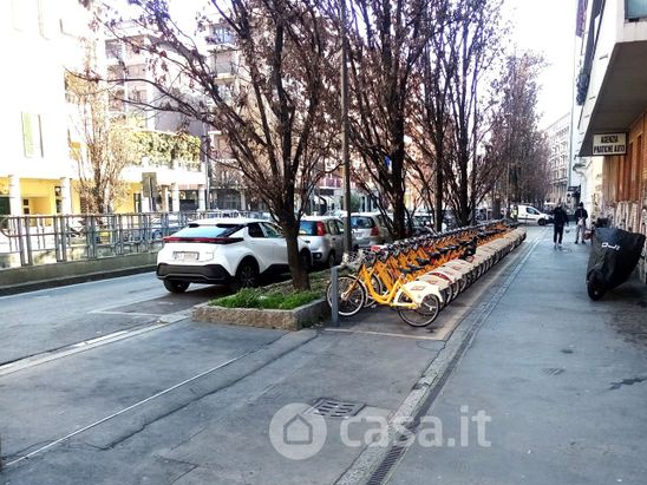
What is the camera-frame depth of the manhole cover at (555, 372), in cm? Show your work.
Edge pixels: (542, 371), (564, 371)
True size parallel to the image plane ≈ 23.5 cm
Size in pixels = 564 - 542 = 22 px
Focal length ≈ 610 px
Depth = focal length × true size / size in pixels = 610 × 23.5 / 22 = 651.6 cm
